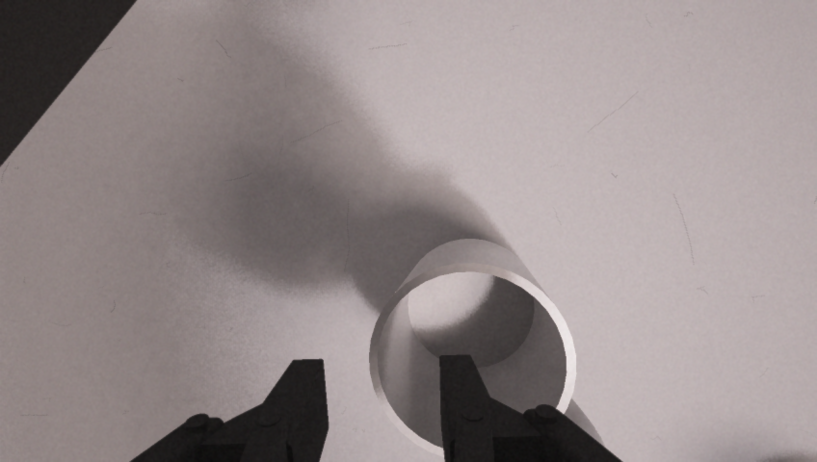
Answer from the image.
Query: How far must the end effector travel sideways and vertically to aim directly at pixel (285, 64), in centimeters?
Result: left 6 cm; up 11 cm
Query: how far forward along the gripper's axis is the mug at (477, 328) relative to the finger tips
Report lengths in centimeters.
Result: 10 cm
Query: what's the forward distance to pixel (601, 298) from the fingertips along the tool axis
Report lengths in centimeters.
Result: 10 cm
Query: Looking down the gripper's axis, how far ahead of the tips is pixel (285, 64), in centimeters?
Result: 13 cm
